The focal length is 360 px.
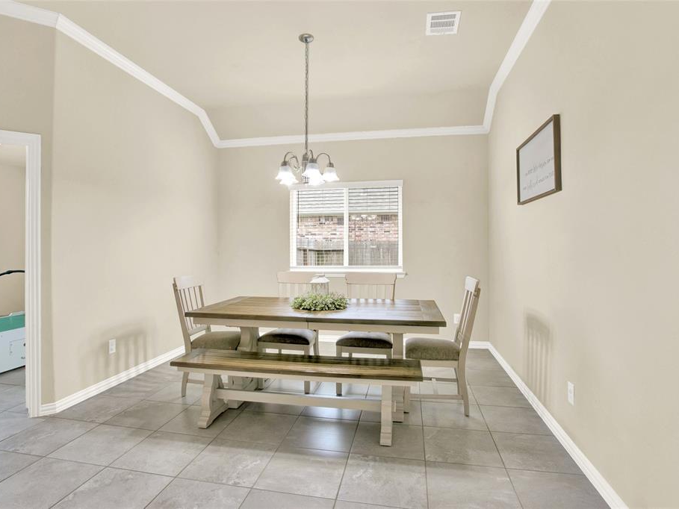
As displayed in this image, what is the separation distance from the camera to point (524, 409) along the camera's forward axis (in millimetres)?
2690

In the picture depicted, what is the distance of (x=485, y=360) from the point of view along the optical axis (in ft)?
12.7

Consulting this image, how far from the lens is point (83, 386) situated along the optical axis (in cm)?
286

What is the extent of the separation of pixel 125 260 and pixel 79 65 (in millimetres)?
1599

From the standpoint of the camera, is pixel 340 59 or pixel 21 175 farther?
pixel 21 175

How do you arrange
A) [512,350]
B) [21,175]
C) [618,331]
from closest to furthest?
1. [618,331]
2. [512,350]
3. [21,175]

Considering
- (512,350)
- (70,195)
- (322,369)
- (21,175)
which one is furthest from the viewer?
(21,175)

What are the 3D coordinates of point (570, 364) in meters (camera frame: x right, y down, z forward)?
(1.34, 0.64, 2.11)

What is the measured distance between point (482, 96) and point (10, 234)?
19.9 feet

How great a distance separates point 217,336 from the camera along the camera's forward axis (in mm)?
2983

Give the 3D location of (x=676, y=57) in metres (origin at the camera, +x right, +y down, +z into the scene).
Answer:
(1.16, -0.68, 1.26)

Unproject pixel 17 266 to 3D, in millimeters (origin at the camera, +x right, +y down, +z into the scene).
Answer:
(-4296, 154, 4801)

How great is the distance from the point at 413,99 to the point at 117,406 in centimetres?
398

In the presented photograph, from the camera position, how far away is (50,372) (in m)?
2.61

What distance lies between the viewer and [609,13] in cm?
168

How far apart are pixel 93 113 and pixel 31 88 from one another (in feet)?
1.41

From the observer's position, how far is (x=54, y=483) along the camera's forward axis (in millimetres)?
1856

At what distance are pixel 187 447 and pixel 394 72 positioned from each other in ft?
11.4

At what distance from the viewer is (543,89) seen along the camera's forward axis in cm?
250

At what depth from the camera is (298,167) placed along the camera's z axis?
2.85 meters

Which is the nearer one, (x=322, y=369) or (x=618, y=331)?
(x=618, y=331)

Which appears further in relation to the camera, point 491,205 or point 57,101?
point 491,205

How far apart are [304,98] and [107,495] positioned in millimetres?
3752
